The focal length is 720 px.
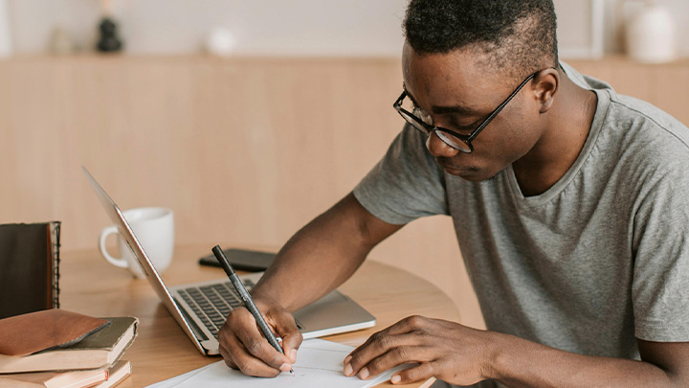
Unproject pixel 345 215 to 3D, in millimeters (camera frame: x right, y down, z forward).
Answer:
(3, 40, 1364)

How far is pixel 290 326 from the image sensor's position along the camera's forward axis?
1049 mm

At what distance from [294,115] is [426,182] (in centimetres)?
126

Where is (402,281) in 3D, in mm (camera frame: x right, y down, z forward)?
(112, 168, 1379)

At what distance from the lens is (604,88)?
4.00 feet

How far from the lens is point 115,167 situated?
2.56 m

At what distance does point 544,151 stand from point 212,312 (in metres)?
0.60

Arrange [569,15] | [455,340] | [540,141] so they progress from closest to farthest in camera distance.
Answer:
1. [455,340]
2. [540,141]
3. [569,15]

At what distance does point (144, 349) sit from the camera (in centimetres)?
107

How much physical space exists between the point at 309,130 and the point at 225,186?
368mm

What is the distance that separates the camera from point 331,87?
2541 mm

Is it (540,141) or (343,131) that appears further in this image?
(343,131)

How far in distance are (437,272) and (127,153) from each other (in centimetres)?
120

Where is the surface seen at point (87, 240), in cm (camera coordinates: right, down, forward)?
(-93, 17, 260)

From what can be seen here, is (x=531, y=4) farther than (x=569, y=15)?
No

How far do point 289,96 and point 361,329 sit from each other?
1.55 m

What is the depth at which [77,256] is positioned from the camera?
1.57m

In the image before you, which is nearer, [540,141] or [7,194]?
[540,141]

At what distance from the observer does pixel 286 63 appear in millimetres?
2543

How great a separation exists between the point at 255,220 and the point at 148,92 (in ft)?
1.95

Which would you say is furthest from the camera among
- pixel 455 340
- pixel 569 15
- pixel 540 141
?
pixel 569 15

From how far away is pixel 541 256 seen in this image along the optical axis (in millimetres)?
1229

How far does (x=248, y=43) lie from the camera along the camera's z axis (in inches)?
107
